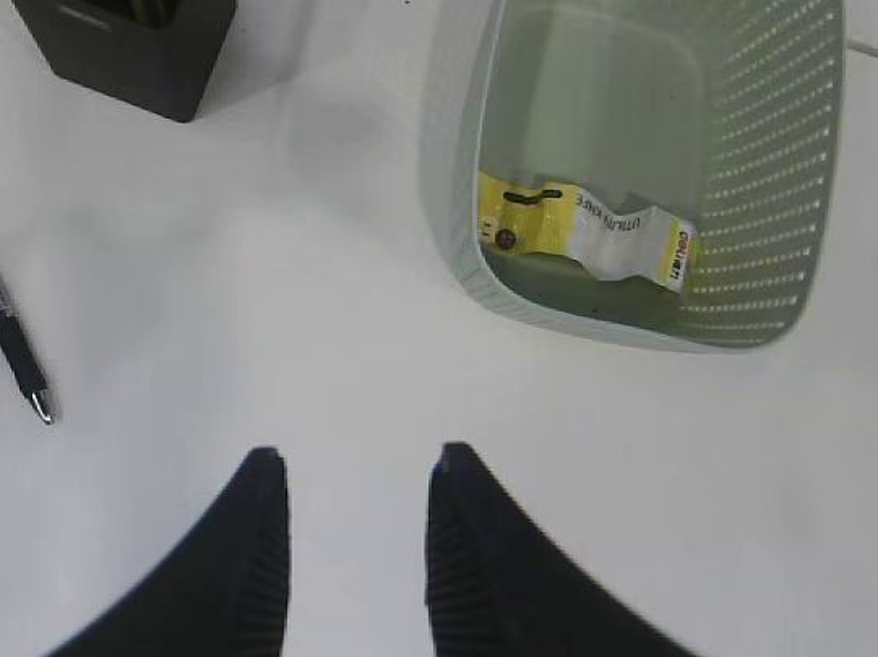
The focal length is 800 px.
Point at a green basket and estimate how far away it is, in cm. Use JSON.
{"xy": [464, 187], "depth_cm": 35.0}
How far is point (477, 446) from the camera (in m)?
0.401
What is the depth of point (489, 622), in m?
0.078
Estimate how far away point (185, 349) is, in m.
0.393
